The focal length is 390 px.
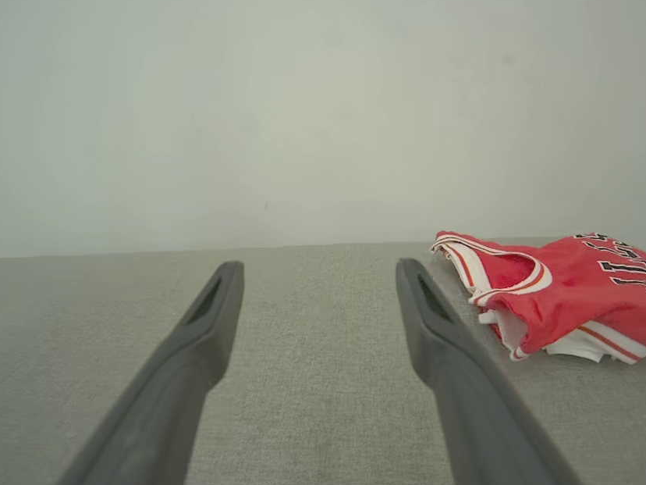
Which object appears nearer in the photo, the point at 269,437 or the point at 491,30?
the point at 269,437

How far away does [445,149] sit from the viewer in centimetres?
58.5

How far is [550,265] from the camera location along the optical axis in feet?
1.051

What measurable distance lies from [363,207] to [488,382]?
0.573 meters

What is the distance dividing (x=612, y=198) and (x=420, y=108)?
336mm

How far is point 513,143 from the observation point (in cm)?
56.9

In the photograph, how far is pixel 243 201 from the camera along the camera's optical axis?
25.96 inches

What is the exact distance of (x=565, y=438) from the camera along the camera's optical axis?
0.680 feet

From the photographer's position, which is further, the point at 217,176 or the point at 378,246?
the point at 217,176

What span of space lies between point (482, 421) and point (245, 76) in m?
0.607

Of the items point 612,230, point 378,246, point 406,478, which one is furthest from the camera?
point 612,230

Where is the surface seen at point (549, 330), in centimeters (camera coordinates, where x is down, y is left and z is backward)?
(5.2, -13.5, -21.9)

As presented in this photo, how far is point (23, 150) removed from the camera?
67.4 centimetres

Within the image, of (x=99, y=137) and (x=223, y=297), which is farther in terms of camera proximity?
(x=99, y=137)

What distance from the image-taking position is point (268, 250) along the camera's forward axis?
468 millimetres

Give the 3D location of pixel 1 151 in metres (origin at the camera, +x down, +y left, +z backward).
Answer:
(-0.162, 0.570, -0.682)

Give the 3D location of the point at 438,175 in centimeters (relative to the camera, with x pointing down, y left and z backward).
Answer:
(-10.7, -18.3, -60.1)

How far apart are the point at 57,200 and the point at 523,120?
79.9 cm

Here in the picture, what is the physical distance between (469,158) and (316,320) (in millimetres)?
402

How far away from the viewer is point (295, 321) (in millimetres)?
322

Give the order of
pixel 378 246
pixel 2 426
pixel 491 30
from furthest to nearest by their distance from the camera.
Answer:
pixel 491 30
pixel 378 246
pixel 2 426

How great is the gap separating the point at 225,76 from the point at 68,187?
359mm

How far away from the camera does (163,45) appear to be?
0.582 meters
